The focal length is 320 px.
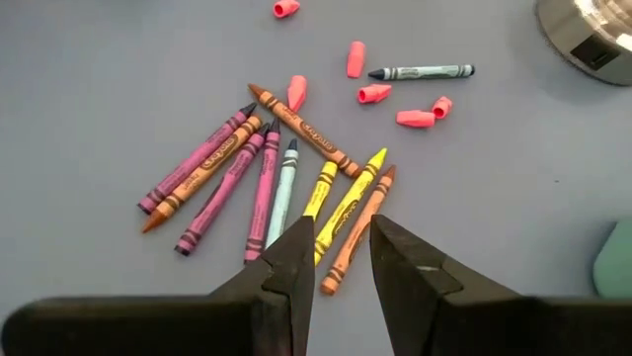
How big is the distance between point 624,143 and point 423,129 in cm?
18.9

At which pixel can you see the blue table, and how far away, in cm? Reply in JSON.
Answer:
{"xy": [119, 90], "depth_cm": 19.6}

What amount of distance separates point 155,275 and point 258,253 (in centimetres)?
5.3

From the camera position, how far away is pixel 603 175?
0.251 metres

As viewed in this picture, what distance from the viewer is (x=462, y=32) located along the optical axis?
0.282 m

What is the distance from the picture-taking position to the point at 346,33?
0.252 meters

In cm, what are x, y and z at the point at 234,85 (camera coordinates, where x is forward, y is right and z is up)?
(21.3, -5.1, 6.1)

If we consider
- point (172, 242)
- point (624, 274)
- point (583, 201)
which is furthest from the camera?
point (583, 201)

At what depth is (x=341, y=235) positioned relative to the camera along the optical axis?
18.9 centimetres

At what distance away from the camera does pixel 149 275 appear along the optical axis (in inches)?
6.38

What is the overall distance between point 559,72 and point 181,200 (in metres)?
0.334

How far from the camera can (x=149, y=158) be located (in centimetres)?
18.4

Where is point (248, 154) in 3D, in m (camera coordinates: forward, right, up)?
(0.189, -0.037, 0.013)

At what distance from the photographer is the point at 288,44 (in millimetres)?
236

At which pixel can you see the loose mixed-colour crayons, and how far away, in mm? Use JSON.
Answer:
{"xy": [268, 178], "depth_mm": 186}

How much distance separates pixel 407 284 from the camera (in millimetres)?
75

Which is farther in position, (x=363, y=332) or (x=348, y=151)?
(x=348, y=151)

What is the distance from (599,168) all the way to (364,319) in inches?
9.10

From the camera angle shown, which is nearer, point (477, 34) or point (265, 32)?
point (265, 32)
